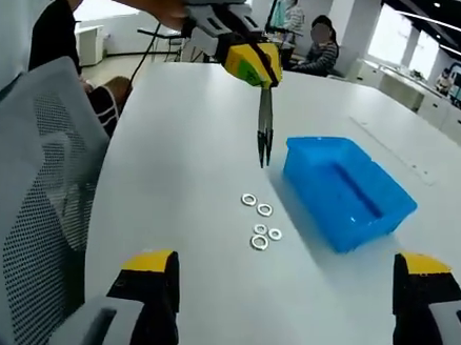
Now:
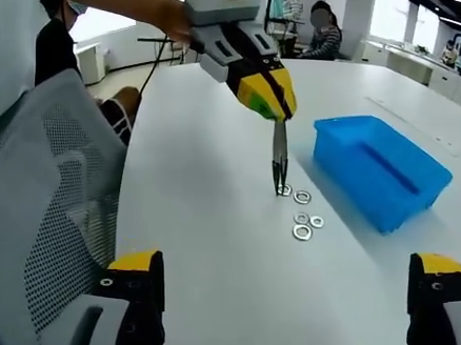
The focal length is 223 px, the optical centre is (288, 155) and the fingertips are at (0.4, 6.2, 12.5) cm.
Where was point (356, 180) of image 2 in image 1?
[319, 199]
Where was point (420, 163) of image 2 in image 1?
[387, 189]
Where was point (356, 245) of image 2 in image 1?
[310, 261]
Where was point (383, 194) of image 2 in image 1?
[342, 216]
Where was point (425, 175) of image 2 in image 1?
[390, 201]
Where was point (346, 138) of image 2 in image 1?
[318, 157]
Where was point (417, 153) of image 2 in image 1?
[385, 179]
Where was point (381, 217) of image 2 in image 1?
[339, 237]
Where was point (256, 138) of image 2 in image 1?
[232, 145]
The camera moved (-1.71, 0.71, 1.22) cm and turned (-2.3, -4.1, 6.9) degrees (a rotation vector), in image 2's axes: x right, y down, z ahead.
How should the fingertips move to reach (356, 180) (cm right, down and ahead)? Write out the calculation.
In image 1: (319, 199)
Lens distortion: too large to triangulate
Depth by eye ≈ 24.1 cm
Right of the camera ≈ 7.6 cm
Down from the camera ≈ 2.8 cm
From the fingertips = (right, down, depth) - fingertips = (7.6, 2.8, 24.1) - (0.4, 6.2, 12.5) = (7.2, -3.4, 11.6) cm
Between the fingers? no
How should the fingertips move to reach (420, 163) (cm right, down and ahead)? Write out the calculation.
In image 1: (387, 189)
Lens distortion: too large to triangulate
Depth by eye ≈ 26.8 cm
Right of the camera ≈ 18.2 cm
Down from the camera ≈ 1.1 cm
From the fingertips = (right, down, depth) - fingertips = (18.2, 1.1, 26.8) - (0.4, 6.2, 12.5) = (17.8, -5.1, 14.3) cm
Between the fingers? no
